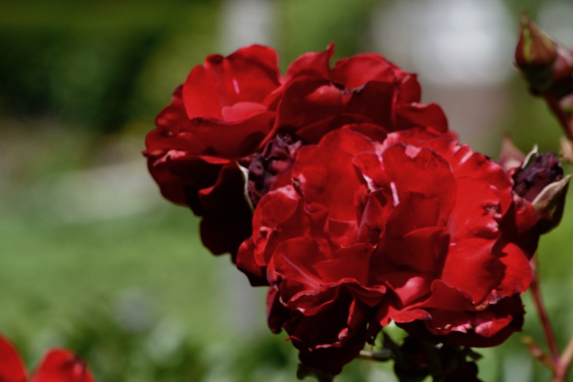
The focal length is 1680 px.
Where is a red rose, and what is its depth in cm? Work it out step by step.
Pixel: (260, 113)
Edges: (153, 177), (400, 70)
Size in pixels = √((400 − 153)² + (177 − 70)²) = 269 px
Real size ≈ 8.3 cm
Distance = focal length × real size / size in pixels = 1680 × 8.3 / 269 = 51.8 cm
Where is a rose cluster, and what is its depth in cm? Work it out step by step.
Pixel: (352, 203)
Edges: (162, 111), (525, 287)
Size in pixels = √((525 − 162)² + (287 − 111)²) = 403 px
Real size ≈ 11.8 cm
Distance = focal length × real size / size in pixels = 1680 × 11.8 / 403 = 49.2 cm
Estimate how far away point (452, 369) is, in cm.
51.4
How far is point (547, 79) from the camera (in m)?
0.595
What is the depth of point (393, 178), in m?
0.488
